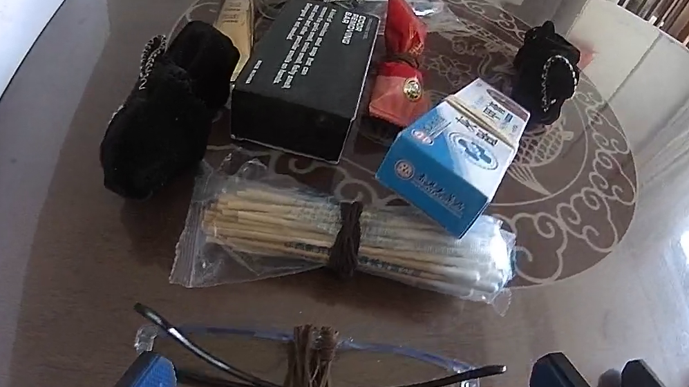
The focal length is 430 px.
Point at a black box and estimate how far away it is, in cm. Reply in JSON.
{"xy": [305, 77], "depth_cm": 19.3}
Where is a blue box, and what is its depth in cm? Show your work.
Pixel: (454, 156)
Edges: (414, 121), (501, 181)
Size in the image = √((501 − 414)² + (181 − 121)²) = 106 px
Actual size ≈ 4.1 cm
Distance = focal length × actual size / size in the image = 430 × 4.1 / 106 = 16.6 cm
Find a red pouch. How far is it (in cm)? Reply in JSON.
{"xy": [398, 59], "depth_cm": 23.9}
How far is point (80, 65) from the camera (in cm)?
21.5
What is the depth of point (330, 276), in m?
0.18
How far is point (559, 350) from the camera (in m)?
0.19
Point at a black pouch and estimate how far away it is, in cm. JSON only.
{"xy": [167, 114], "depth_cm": 15.6}
